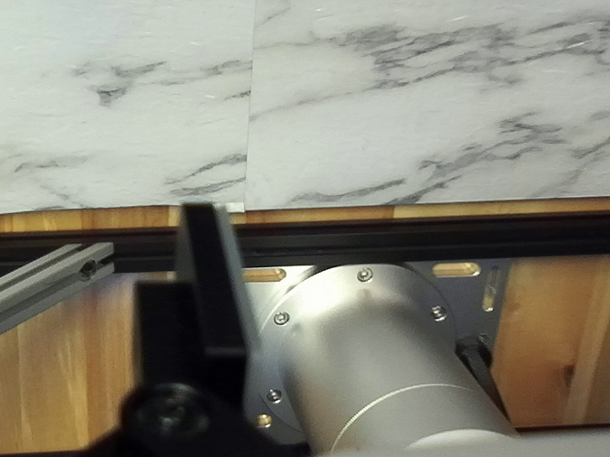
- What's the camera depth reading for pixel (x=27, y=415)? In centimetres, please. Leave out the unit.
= 58.1
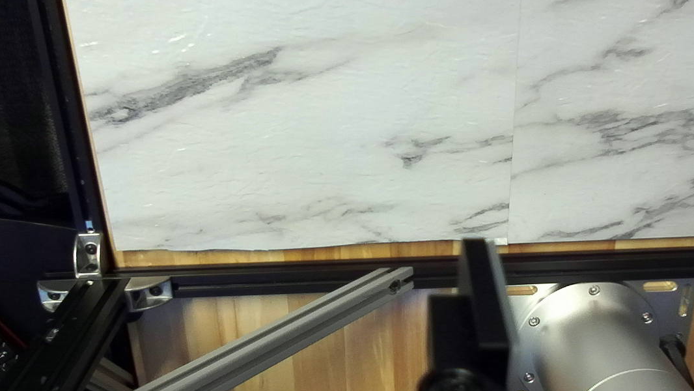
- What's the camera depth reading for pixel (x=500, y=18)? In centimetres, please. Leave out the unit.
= 48.1
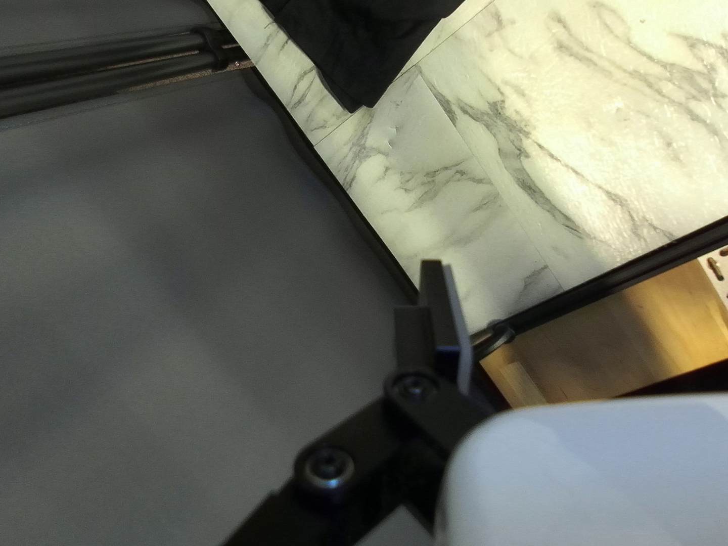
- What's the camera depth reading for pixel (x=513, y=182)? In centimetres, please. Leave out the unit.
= 61.1
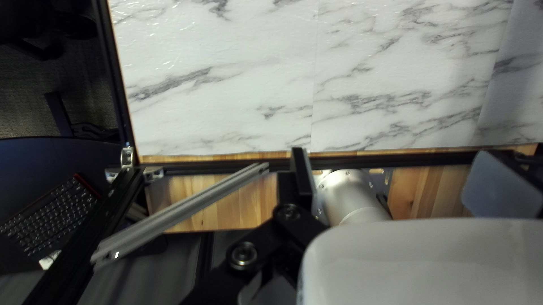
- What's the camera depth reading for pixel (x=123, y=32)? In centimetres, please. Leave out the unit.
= 44.5
